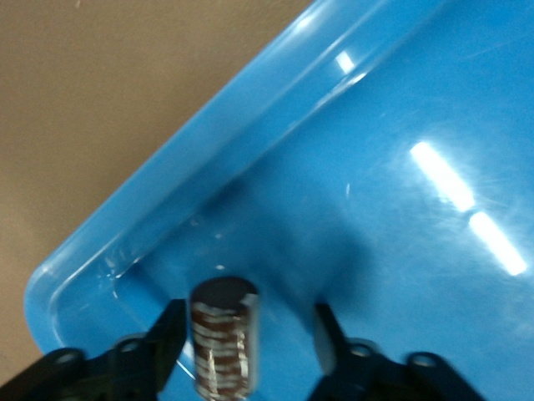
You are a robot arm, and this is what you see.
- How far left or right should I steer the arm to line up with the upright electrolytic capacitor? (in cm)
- left 0.7 cm
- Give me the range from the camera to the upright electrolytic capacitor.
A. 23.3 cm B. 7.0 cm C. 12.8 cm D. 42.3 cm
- C
